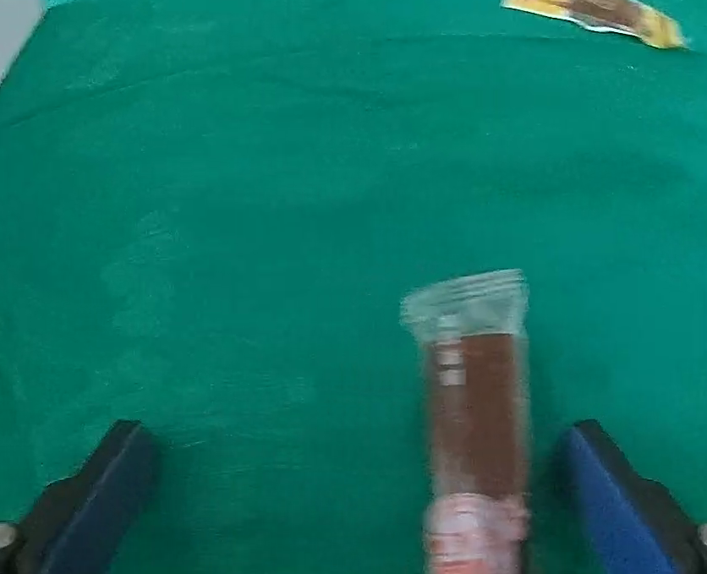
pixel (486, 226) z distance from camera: 0.143 m.
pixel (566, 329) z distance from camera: 0.124 m.
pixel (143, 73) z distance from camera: 0.195 m.
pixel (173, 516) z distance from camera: 0.099 m.
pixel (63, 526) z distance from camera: 0.070 m.
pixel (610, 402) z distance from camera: 0.112 m.
